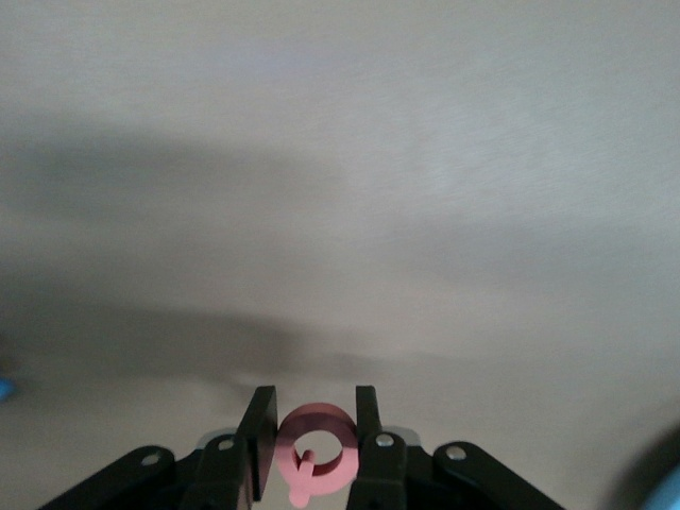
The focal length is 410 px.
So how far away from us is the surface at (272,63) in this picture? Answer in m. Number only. 0.179
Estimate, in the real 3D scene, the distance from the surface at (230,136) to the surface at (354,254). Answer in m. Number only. 0.079
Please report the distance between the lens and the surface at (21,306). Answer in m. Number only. 0.192
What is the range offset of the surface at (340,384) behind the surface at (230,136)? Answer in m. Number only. 0.030
